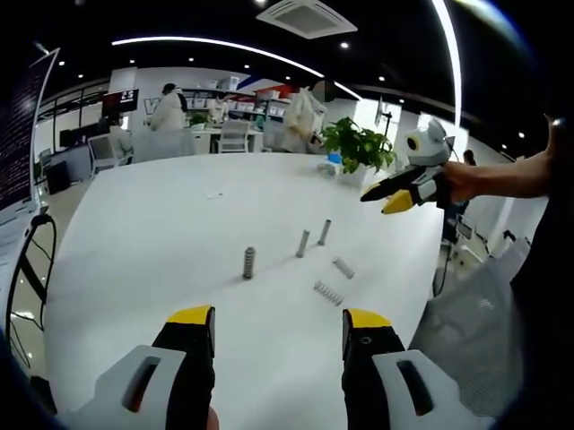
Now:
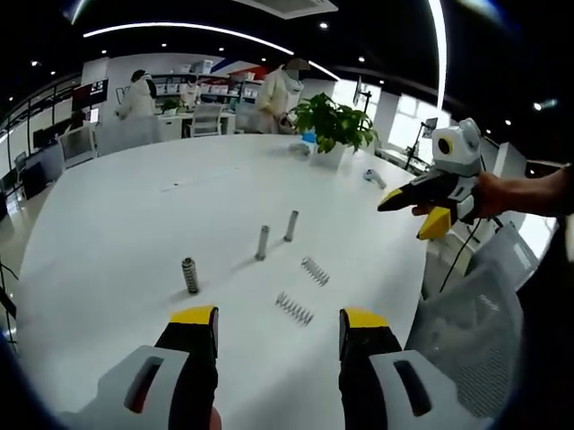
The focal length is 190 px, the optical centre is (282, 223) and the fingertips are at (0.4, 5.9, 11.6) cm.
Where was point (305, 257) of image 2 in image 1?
[335, 257]
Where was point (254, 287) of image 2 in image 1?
[295, 276]
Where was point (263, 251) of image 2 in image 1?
[302, 250]
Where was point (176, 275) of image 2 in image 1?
[228, 265]
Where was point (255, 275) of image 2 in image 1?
[295, 269]
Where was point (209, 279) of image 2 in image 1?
[260, 269]
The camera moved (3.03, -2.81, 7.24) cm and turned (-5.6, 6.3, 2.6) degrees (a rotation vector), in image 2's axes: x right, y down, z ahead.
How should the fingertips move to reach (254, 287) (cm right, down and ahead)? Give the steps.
Same point in image 1: (295, 276)
Lens distortion: small
Corrected for the turn = (295, 276) rotated by (5.6, -6.3, -2.6) degrees = (276, 256)
Disparity in y = 256 - 287 = -31 px
Pixels from centre = 256 - 223 = 33 px
Depth = (focal length × move down - pixels from centre × move ahead) / disparity = (190 × (-2.81) - 33 × 7.24) / (-31) = (-533.9 - 238.92) / (-31) = -772.82 / (-31) = 24.9 cm
Right of the camera ≈ -3.8 cm
Down from the camera ≈ 8.8 cm
Offset = (right, down, depth) - fingertips = (-3.8, 8.8, 24.9) - (0.4, 5.9, 11.6) = (-4.2, 2.9, 13.3) cm
If I closed now, would that point be between the fingertips? no
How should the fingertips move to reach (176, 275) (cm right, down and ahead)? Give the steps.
Same point in image 1: (228, 265)
Lens distortion: too large to triangulate
Estimated depth ≈ 23.0 cm
Right of the camera ≈ -14.8 cm
Down from the camera ≈ 7.3 cm
Offset = (right, down, depth) - fingertips = (-14.8, 7.3, 23.0) - (0.4, 5.9, 11.6) = (-15.2, 1.4, 11.4) cm
If I closed now, would that point be between the fingertips? no
